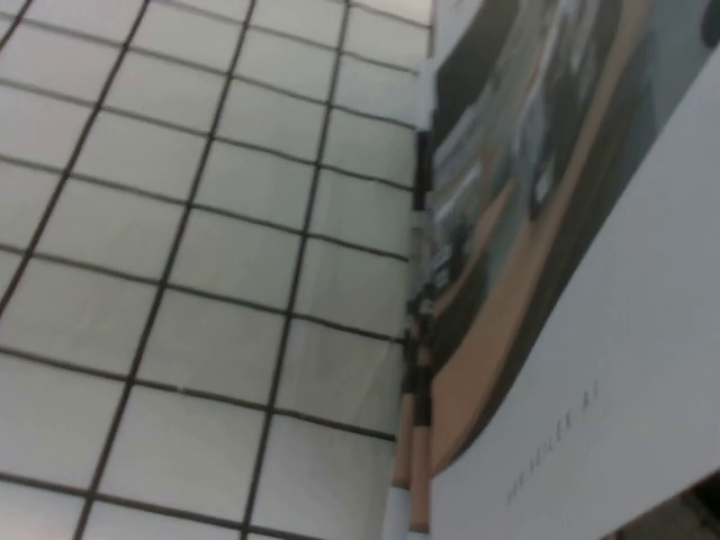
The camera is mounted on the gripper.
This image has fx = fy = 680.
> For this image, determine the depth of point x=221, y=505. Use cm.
26.2 cm
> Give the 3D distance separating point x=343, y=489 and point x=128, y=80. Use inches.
9.9 in
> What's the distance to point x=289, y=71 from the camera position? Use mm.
411 mm
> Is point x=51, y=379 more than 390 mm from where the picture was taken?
no
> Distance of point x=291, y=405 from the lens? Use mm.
295 mm
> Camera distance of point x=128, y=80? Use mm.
378 mm
